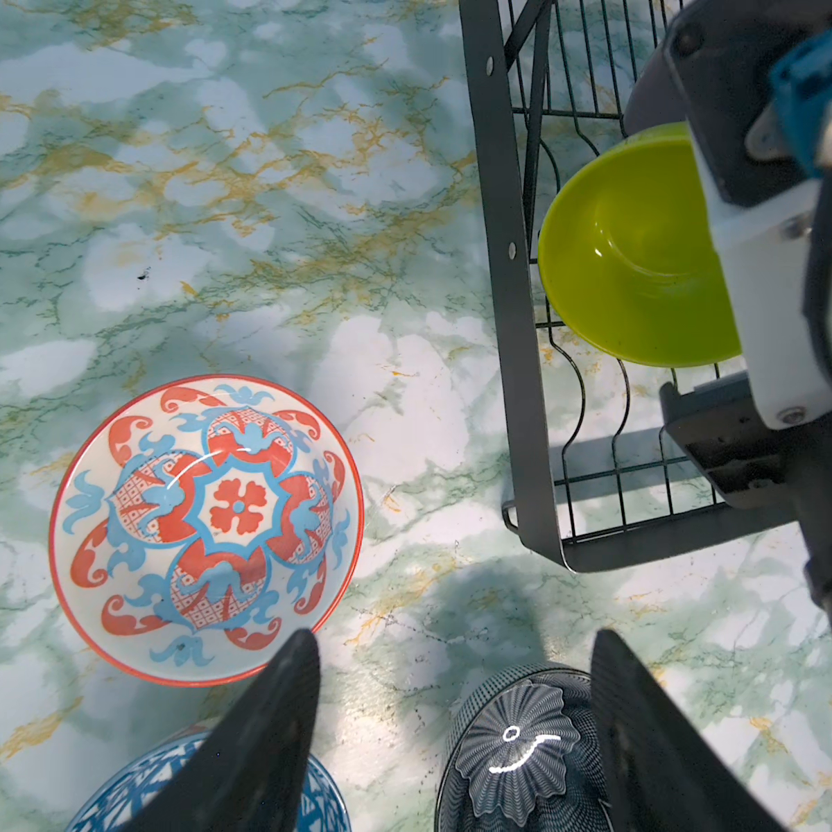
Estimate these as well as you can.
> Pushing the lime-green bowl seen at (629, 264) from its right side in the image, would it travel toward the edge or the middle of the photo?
the middle
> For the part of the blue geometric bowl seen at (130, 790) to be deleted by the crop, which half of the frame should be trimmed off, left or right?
left
